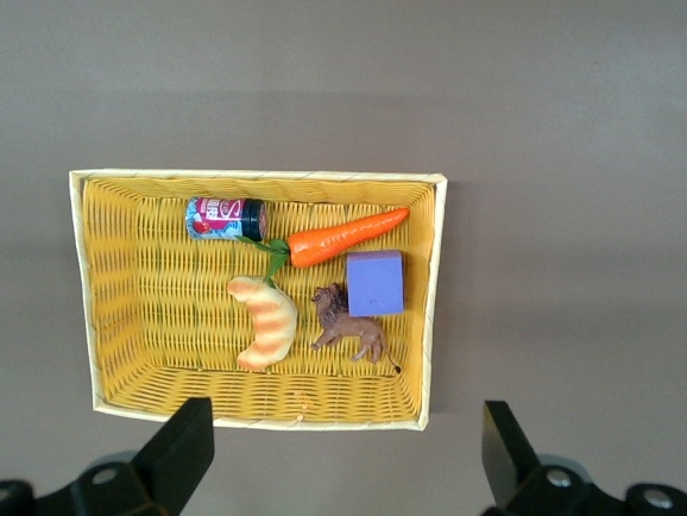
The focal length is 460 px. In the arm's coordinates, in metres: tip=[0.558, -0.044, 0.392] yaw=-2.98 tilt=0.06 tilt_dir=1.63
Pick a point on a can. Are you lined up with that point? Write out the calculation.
Can: pixel (212, 218)
Where the gripper would land: (372, 238)
Gap right in the image ≈ -0.173 m
Gap up in the image ≈ 0.028 m
Image right, in the arm's axes = (cos(yaw), sin(yaw)) = (cos(-2.98), sin(-2.98)) = (-0.987, -0.161)
Image up, in the arm's axes = (-sin(yaw), cos(yaw)) = (0.161, -0.987)
Move = gap right × image right + gap up × image up = -0.173 × (-0.987, -0.161) + 0.028 × (0.161, -0.987) = (0.175, 0.000) m
Target = tip + move = (0.558, -0.044) + (0.175, 0.000) = (0.733, -0.044) m
Distance to move = √(0.175² + 0.000²) = 0.175 m
Lined up (within 0.02 m)? 0.175 ≥ 0.02, so no
